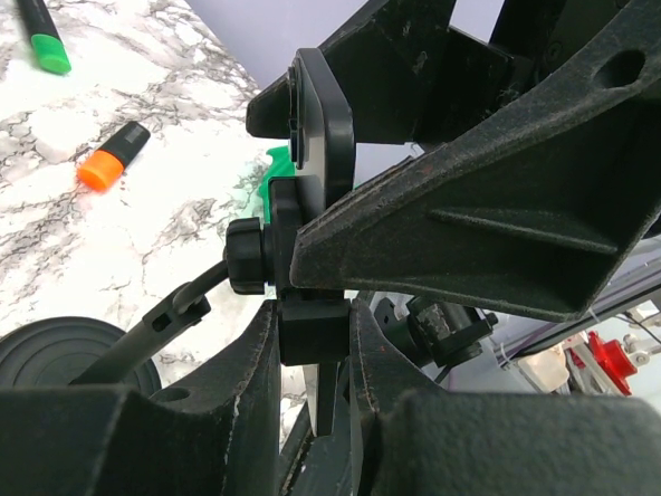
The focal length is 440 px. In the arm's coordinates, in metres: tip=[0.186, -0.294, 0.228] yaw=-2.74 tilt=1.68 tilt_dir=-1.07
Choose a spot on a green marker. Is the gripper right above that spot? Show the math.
Green marker: at (48, 46)
Where the gripper would land: (78, 490)
Offset right in the image ≈ -0.189 m
Offset up in the image ≈ 0.333 m
Image right, in the arm's axes = (cos(yaw), sin(yaw)) = (cos(-2.74), sin(-2.74)) = (-0.920, -0.391)
Image up, in the arm's axes = (-sin(yaw), cos(yaw)) = (0.391, -0.920)
Move = offset right * image right + offset up * image up = -0.189 * (-0.920, -0.391) + 0.333 * (0.391, -0.920) = (0.304, -0.232) m
Goal = tip + move = (0.186, -0.294) + (0.304, -0.232) = (0.490, -0.526) m
Distance to move = sqrt(0.304^2 + (-0.232)^2) = 0.382 m
Lined up (within 0.02 m)? 0.382 >= 0.02, so no
